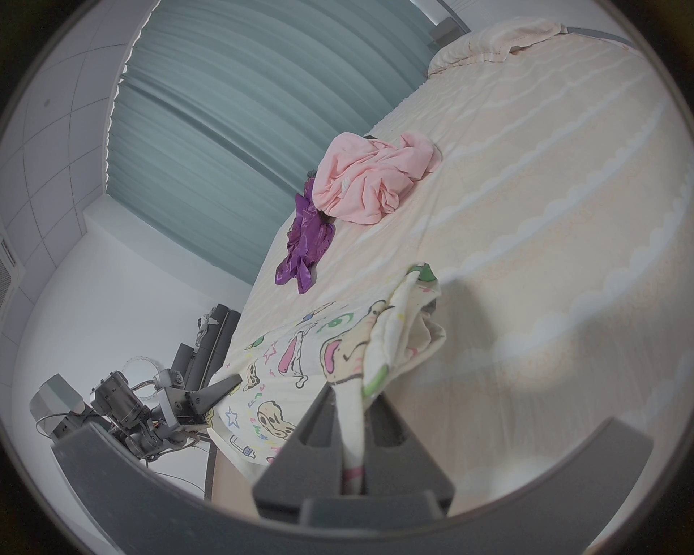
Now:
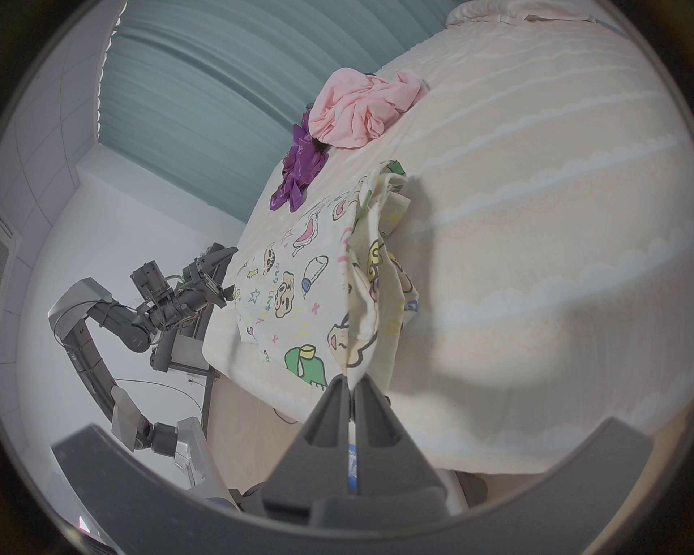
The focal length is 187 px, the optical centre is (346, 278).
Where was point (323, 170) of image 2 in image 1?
[332, 246]
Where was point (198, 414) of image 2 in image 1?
[201, 480]
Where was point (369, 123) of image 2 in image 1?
[383, 197]
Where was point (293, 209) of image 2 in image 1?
[302, 290]
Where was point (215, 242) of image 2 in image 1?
[219, 303]
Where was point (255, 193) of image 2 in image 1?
[259, 255]
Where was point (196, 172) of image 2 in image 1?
[201, 234]
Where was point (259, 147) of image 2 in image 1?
[261, 211]
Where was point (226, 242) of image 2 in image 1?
[232, 305]
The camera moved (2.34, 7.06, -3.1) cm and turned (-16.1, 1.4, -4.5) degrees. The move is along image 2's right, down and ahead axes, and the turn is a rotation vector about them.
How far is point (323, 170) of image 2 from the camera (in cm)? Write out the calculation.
Same point in image 1: (332, 246)
Lens distortion: too large to triangulate
Depth by eye ≈ 39.3 cm
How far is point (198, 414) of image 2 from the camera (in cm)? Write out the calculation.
Same point in image 1: (201, 480)
Lens distortion: too large to triangulate
Depth by eye ≈ 163.2 cm
